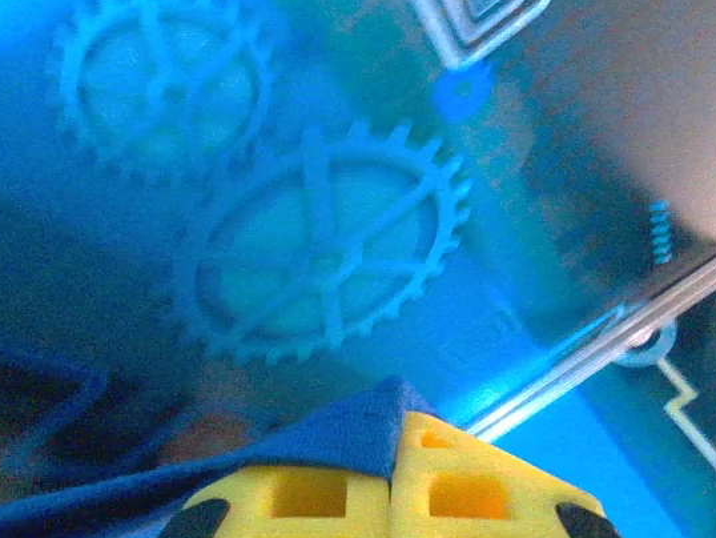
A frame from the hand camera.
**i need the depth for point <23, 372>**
about 0.411 m

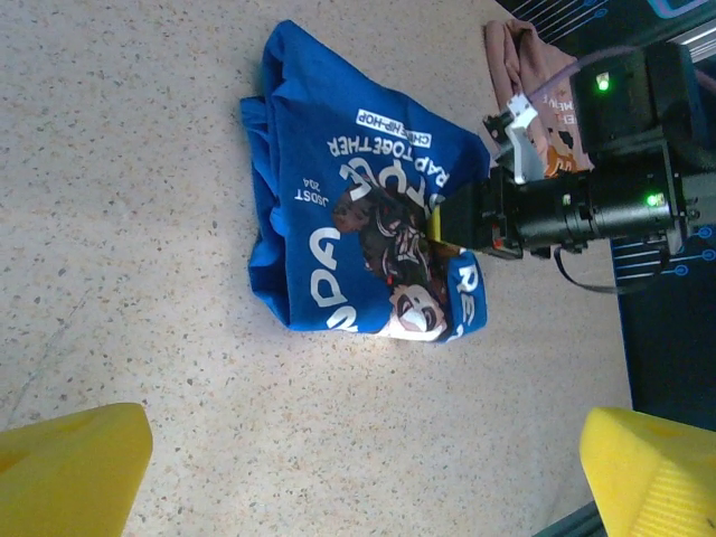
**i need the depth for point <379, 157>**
about 0.369 m

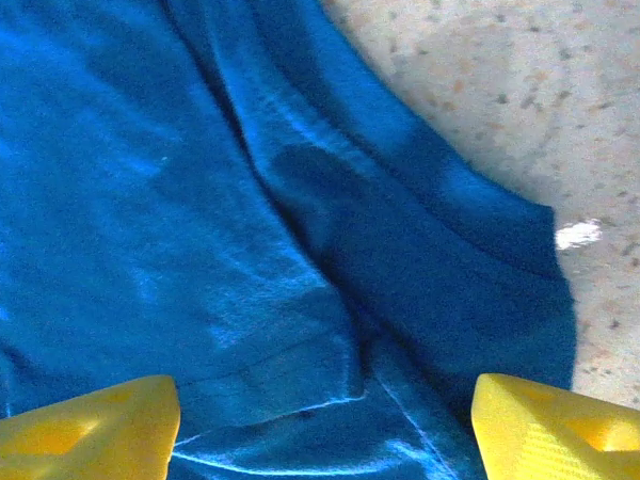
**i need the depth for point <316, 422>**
about 0.130 m

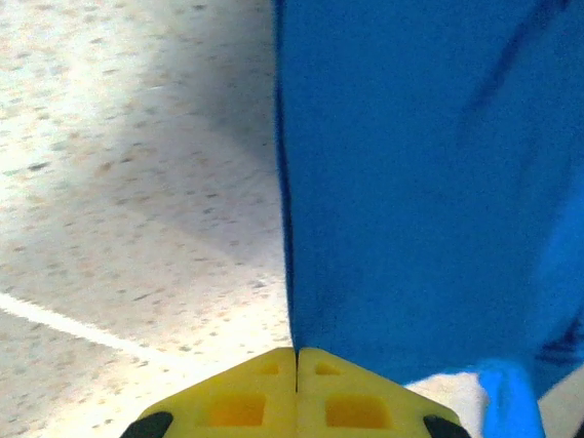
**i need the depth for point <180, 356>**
about 0.223 m

